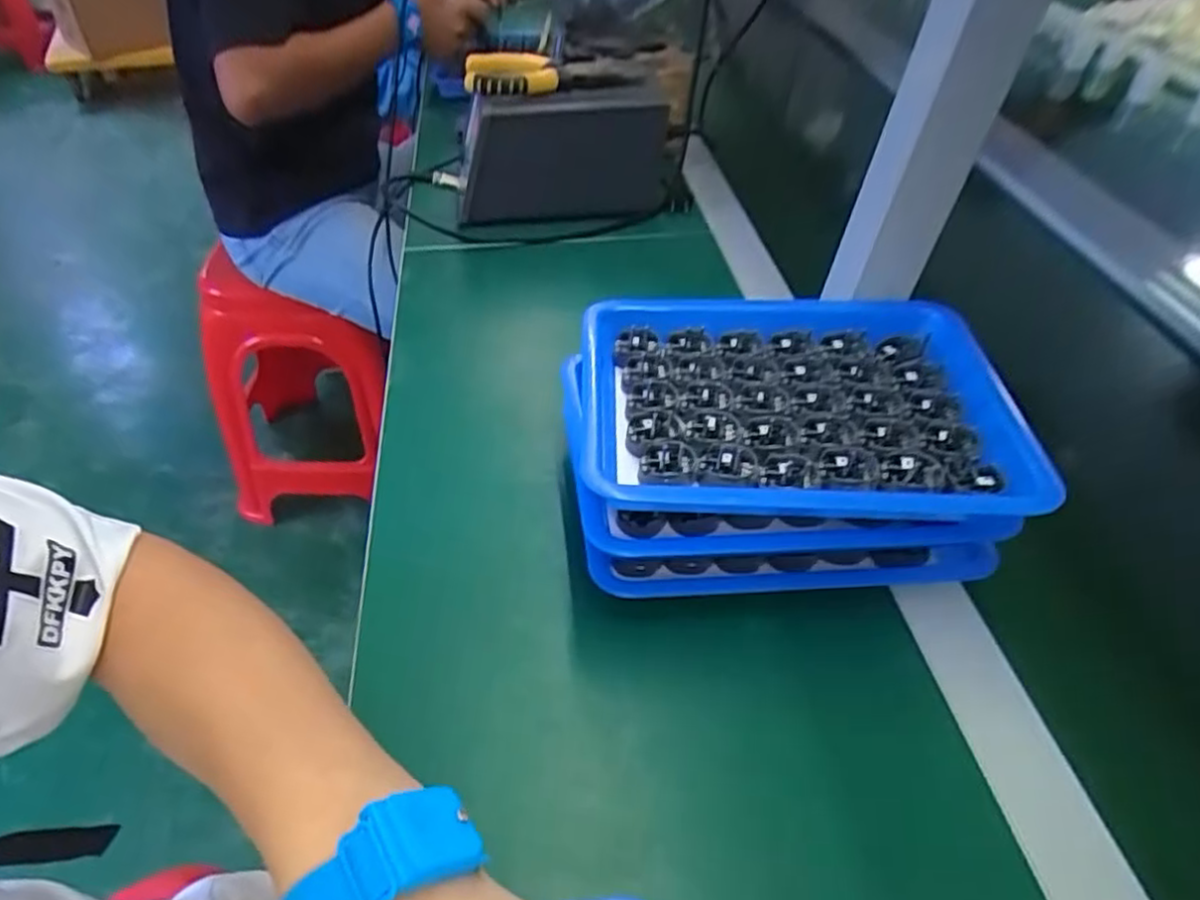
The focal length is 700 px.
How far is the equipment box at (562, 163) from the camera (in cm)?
65.3
